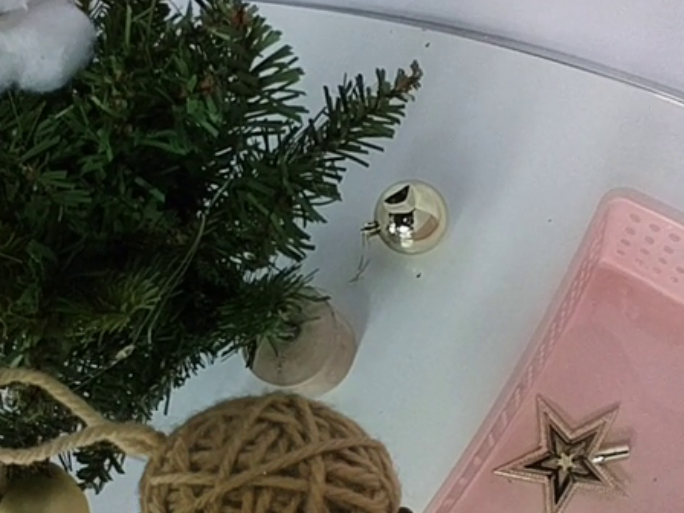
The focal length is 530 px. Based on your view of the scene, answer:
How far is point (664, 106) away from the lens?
400 millimetres

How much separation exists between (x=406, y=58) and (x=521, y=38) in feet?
0.398

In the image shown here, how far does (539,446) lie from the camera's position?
327 millimetres

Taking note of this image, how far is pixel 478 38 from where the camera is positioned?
0.489 metres

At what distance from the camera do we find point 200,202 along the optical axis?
13.8 cm

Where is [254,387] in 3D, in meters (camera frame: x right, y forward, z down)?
(-0.070, 0.411, 0.106)

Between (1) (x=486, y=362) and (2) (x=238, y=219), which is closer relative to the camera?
(2) (x=238, y=219)

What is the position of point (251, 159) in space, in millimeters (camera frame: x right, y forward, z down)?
(-25, 142, -27)

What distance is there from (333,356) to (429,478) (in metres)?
0.112

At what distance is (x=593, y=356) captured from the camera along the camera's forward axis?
34.1 cm

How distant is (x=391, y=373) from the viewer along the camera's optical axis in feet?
1.261

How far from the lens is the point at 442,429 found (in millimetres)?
356

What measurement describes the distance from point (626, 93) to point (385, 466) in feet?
1.494

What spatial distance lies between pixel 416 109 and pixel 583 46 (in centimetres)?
18.0

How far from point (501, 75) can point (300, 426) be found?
45.5 centimetres

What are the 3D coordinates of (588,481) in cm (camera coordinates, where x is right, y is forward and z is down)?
(16.9, 30.6, 14.7)

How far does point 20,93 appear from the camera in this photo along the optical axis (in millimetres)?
125

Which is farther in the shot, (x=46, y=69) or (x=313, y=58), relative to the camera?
(x=313, y=58)

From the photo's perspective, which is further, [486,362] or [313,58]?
[313,58]

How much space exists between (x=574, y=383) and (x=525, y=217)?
13.5 centimetres

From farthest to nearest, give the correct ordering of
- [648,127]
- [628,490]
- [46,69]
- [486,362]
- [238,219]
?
[648,127] → [486,362] → [628,490] → [238,219] → [46,69]

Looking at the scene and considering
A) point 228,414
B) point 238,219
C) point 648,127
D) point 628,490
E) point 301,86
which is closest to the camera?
point 228,414

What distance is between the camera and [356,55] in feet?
1.720
